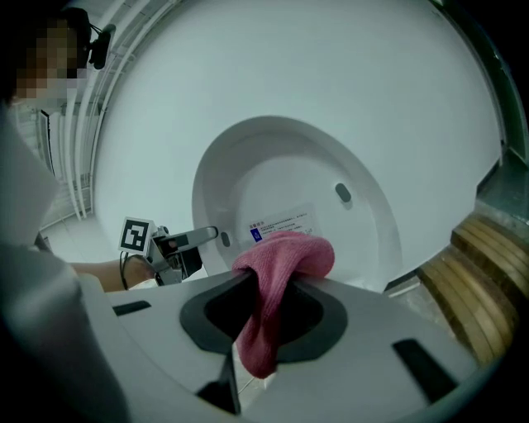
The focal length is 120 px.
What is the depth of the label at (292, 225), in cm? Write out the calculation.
Actual span: about 18.6 cm
Edge pixels: (250, 236), (315, 219)
Apparent span = sqrt((315 - 250)^2 + (236 - 219)^2) = 67 px
Distance from the camera = focal length * actual span / apparent span = 120 * 18.6 / 67 = 33.3 cm
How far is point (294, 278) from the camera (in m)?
0.09
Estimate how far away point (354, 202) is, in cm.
28.5
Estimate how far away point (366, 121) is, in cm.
28.4
